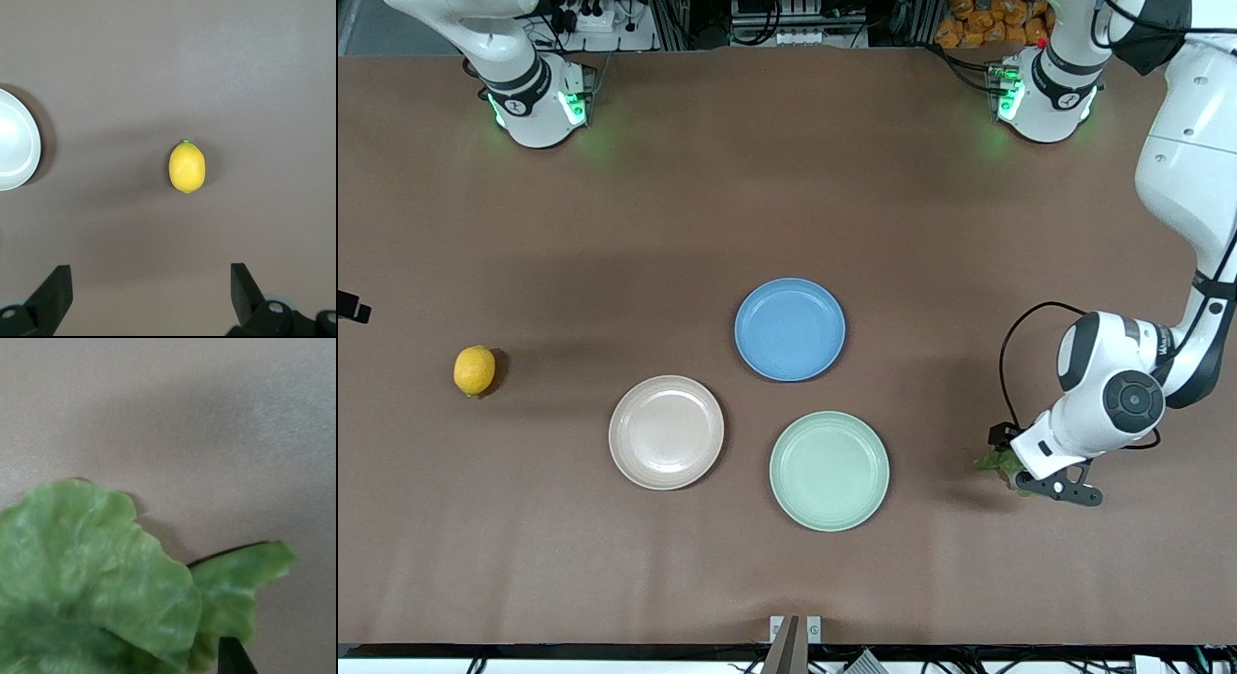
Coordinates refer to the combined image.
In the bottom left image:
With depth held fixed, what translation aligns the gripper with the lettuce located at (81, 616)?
Left by 11 millimetres, up by 20 millimetres.
